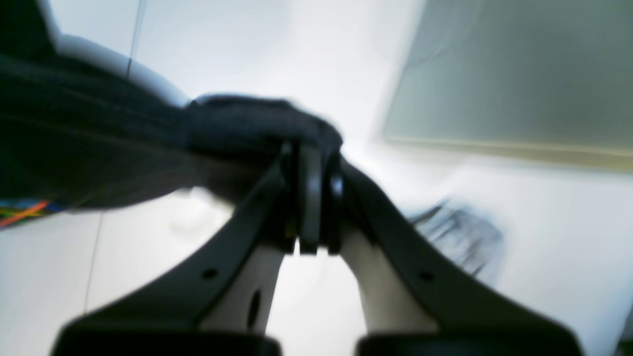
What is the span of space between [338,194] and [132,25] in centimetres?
33.9

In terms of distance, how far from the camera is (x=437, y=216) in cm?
45.2

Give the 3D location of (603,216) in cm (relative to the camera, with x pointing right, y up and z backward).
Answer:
(61.2, -8.2, -56.9)

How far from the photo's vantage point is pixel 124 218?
315mm

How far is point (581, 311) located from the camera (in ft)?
1.99

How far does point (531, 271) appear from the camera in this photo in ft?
1.87

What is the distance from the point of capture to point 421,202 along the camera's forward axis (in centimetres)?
46.1

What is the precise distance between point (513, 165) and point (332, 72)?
1.332 ft

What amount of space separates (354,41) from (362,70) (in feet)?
0.14

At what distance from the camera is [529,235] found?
0.56 metres

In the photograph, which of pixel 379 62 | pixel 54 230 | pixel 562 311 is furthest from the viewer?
pixel 562 311

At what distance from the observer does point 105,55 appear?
291mm

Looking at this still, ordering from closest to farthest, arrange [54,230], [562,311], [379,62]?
[54,230]
[379,62]
[562,311]

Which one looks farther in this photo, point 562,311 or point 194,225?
point 562,311

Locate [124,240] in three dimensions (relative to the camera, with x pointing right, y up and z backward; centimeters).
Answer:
(-22.7, -7.3, -31.8)

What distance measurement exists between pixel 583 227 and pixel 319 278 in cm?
58.6

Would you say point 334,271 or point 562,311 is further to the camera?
point 562,311

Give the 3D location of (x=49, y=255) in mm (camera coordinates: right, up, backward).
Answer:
(-296, -85, -296)

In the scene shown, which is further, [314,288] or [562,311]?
[562,311]

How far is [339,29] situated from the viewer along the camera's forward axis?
37.3 centimetres

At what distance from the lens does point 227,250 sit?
0.210 ft

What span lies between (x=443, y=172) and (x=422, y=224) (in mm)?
103

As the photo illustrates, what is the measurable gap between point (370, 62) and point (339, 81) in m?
0.06
